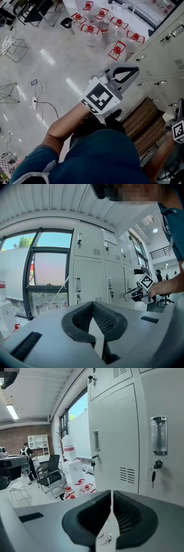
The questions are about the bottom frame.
Query: So which is further, the key @ x=153, y=472 or the upright handle @ x=159, y=435?
Result: the key
Query: I need the actual distance from the key @ x=153, y=472 to the surface at x=173, y=433, not the on-screen one. Use mm.
Result: 143 millimeters
Query: what depth is the surface at x=173, y=433 at
Use mm.
Result: 134 millimeters
Query: Could you tell me how far apart the surface at x=163, y=452 and the upright handle @ x=159, y=435 really are? Use mm.
Result: 56 millimeters
Query: Report the depth value at the surface at x=163, y=452. Use mm.
Result: 173 millimeters
Query: Any idea how far the surface at x=109, y=479 is from the surface at x=61, y=397? Use mm.
Result: 3003 millimeters
Query: The surface at x=95, y=462 or the surface at x=109, y=479: which one is farther away from the camera?
Result: the surface at x=95, y=462
Query: Give me the range from the camera to the surface at x=104, y=425. Use mm.
Result: 359 millimeters
